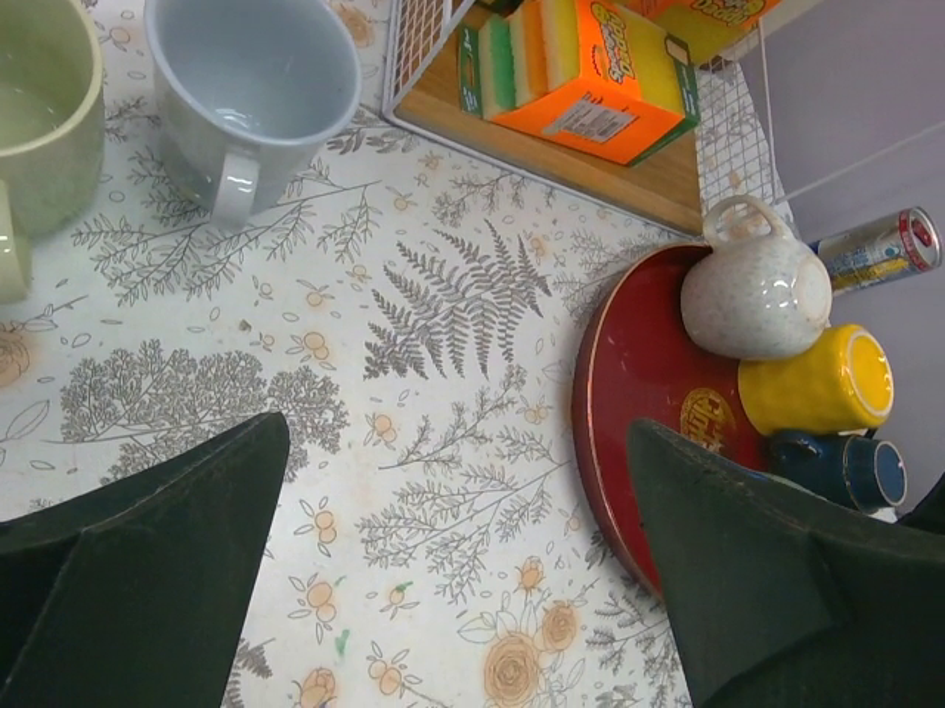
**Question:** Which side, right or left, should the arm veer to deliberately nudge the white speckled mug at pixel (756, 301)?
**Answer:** Right

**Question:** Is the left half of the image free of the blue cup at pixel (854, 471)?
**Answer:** Yes

